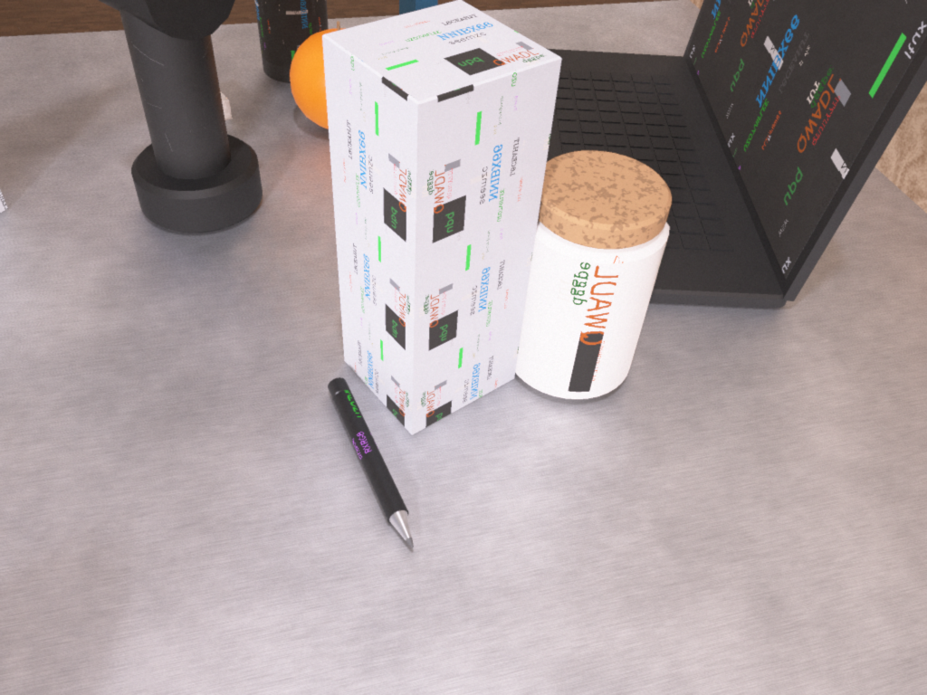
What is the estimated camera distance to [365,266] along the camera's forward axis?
1.335 feet

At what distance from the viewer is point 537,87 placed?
0.344 meters

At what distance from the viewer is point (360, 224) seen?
39.1 cm

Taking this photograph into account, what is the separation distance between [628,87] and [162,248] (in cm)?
43.3

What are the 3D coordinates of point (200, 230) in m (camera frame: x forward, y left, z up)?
(0.562, 0.183, 0.082)

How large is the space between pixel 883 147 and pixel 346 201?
30.4 cm

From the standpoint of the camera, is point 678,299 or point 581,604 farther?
point 678,299

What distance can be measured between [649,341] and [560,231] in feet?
0.484

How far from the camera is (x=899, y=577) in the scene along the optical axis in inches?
15.89

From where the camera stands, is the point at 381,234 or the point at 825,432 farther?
the point at 825,432

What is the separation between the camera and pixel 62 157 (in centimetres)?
62.5

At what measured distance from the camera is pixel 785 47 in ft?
1.886

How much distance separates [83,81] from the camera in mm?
709

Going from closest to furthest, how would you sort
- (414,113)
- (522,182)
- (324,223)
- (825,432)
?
(414,113) → (522,182) → (825,432) → (324,223)

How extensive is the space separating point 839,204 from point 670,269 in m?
0.112

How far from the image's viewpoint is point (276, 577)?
1.262ft

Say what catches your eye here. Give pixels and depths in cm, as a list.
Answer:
- marker [371,458]: 42.4 cm

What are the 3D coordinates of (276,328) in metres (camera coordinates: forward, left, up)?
(0.505, 0.117, 0.012)
